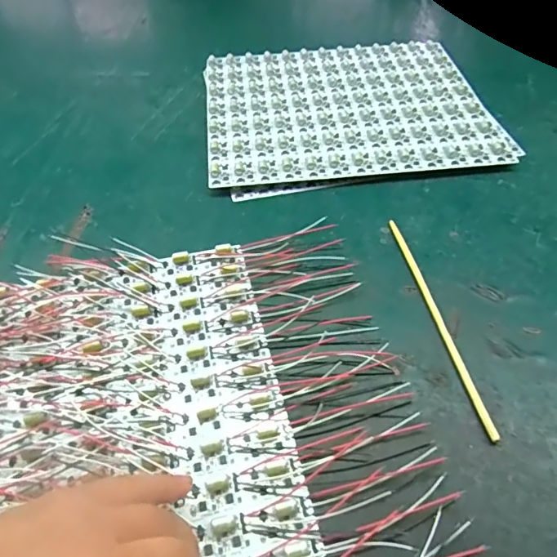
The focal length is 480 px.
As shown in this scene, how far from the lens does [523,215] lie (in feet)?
1.376

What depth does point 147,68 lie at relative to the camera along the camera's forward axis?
598mm

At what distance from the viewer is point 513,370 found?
324 mm

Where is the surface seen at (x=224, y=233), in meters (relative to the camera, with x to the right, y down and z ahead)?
(-0.047, -0.040, 0.415)

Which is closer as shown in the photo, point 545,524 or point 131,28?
point 545,524

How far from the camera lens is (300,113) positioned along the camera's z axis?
507mm

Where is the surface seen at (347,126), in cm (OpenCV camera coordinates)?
(7.1, -15.6, 49.1)

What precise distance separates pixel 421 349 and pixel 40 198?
0.363 metres

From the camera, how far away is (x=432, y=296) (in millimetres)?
364

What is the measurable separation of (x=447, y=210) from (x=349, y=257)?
0.109 metres

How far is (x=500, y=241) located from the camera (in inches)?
15.73

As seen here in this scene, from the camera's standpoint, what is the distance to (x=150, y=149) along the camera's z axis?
0.494 m

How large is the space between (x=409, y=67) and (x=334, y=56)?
92 mm

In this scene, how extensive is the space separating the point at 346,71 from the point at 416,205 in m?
0.228

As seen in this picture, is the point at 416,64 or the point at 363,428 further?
the point at 416,64

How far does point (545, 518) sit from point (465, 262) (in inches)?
7.45

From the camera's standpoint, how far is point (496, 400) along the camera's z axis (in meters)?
0.309

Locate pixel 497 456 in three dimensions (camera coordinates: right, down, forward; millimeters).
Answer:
(132, 108, 287)

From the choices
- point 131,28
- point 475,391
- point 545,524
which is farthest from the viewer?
point 131,28

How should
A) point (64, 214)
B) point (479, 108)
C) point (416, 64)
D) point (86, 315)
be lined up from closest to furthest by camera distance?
point (86, 315) < point (64, 214) < point (479, 108) < point (416, 64)

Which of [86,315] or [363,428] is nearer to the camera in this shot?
[363,428]

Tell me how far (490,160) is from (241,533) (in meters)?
0.390

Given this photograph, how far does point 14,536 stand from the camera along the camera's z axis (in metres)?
0.184
